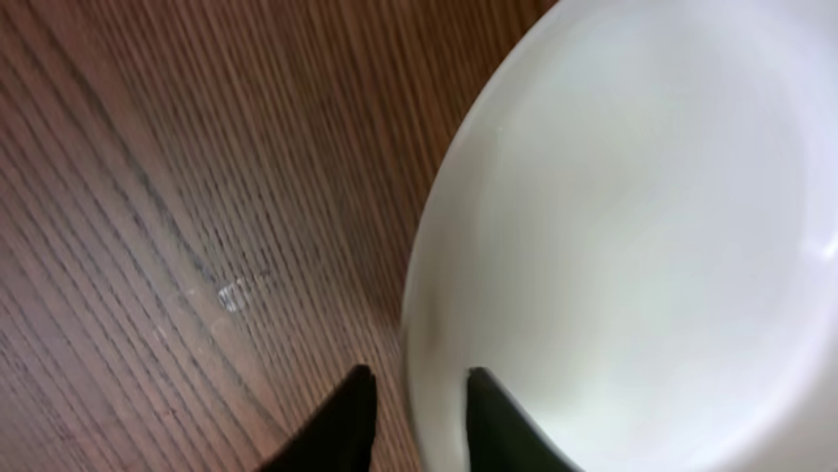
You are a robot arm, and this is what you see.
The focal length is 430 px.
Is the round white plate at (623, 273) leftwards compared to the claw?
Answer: Nope.
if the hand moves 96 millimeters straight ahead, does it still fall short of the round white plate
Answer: Nope.
